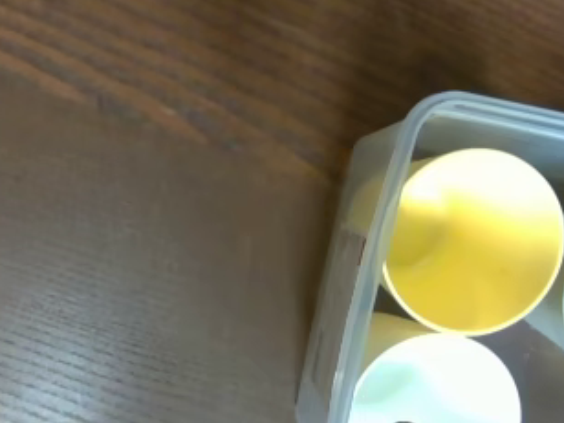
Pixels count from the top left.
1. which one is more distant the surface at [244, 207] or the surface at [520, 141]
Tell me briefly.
The surface at [244, 207], it's more distant.
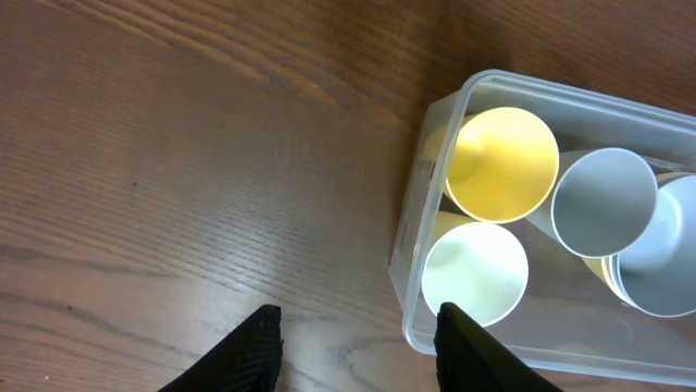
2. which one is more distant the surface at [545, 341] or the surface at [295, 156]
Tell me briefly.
The surface at [545, 341], it's more distant.
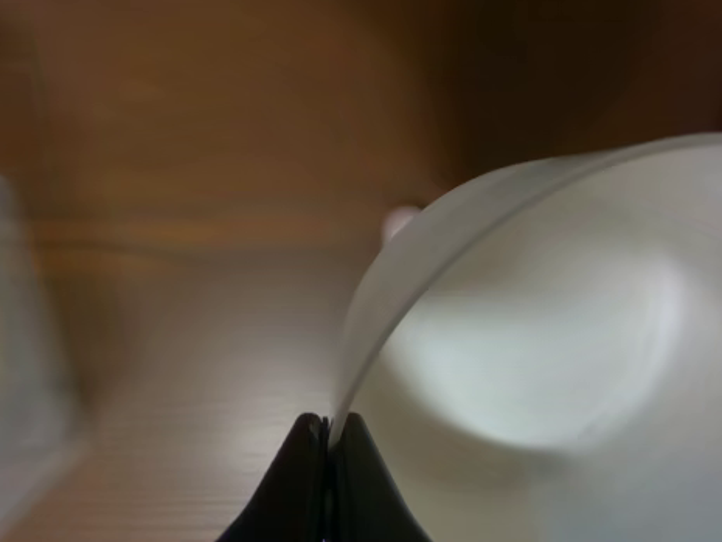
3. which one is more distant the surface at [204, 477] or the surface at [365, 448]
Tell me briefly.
The surface at [204, 477], it's more distant.
